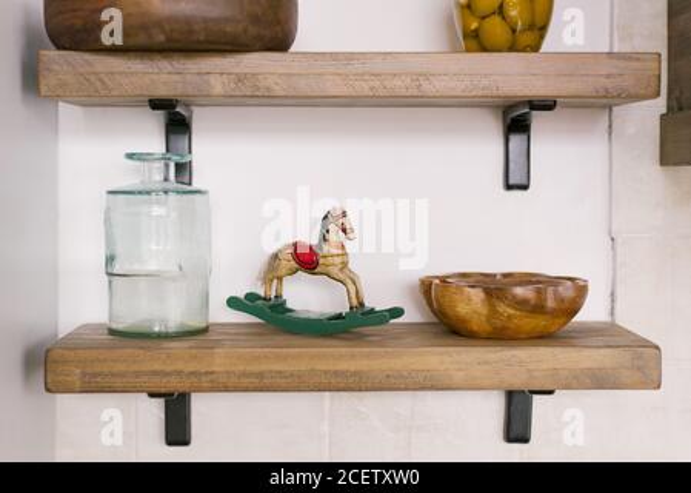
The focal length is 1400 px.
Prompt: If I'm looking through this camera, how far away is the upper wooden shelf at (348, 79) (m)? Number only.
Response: 1.68

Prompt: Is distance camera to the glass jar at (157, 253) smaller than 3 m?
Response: Yep.

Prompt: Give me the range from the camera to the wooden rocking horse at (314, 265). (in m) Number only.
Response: 1.80

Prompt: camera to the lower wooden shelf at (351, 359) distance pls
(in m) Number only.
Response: 1.70

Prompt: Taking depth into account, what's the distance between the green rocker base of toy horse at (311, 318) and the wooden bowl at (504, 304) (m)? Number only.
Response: 0.25

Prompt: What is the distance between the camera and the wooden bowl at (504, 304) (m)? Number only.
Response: 1.72

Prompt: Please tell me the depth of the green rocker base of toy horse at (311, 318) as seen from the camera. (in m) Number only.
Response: 1.78

